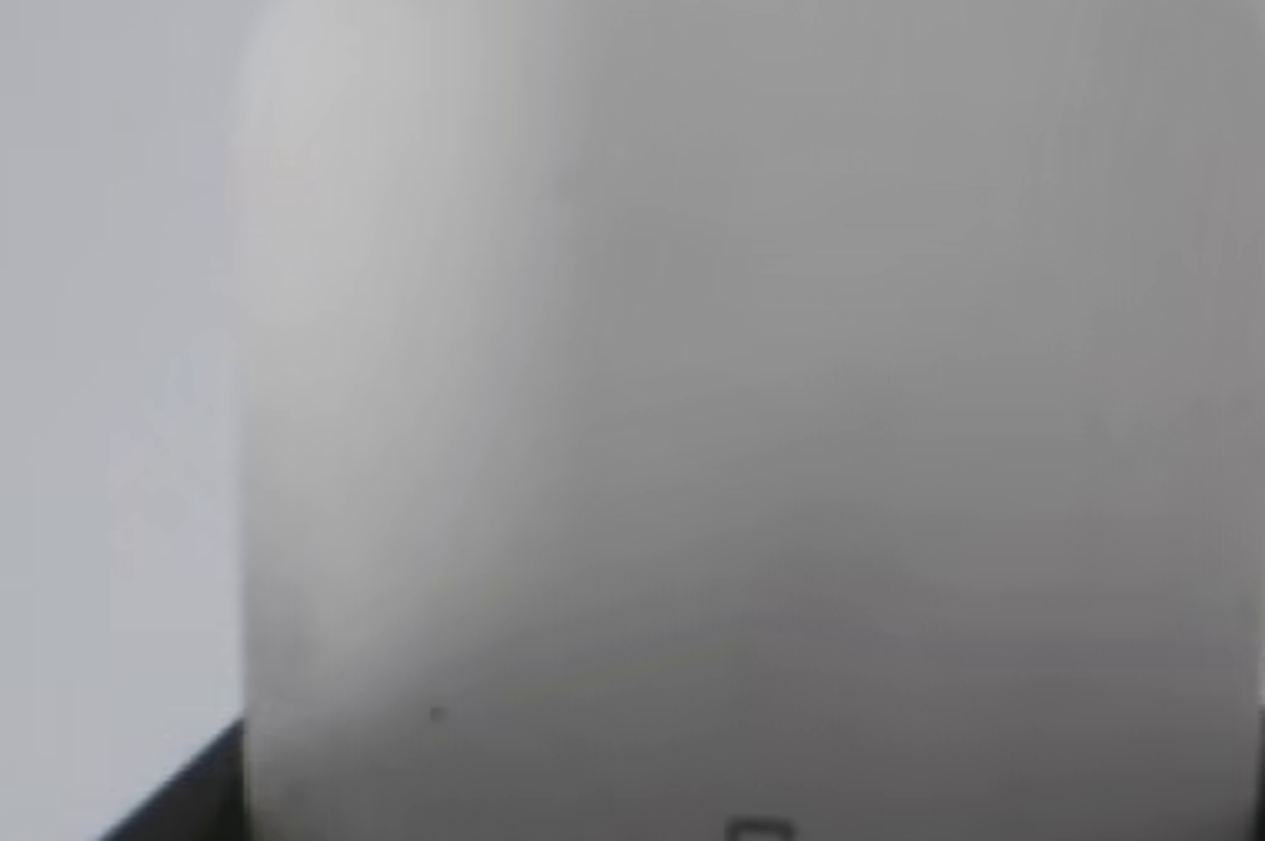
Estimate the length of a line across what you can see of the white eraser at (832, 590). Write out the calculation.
Actual size ≈ 5.8 cm
Edge pixels: (245, 590), (1263, 590)
Apparent size = 1263 - 245 = 1018 px
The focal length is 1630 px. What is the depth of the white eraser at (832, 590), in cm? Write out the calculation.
Distance = focal length · actual size / apparent size = 1630 · 5.8 / 1018 = 9.3 cm
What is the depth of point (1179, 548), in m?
0.093
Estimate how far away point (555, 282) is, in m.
0.090
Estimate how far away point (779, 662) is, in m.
0.091
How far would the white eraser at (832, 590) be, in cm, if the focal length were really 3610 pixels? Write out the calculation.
Distance = focal length · actual size / apparent size = 3610 · 5.8 / 1018 = 20.6 cm
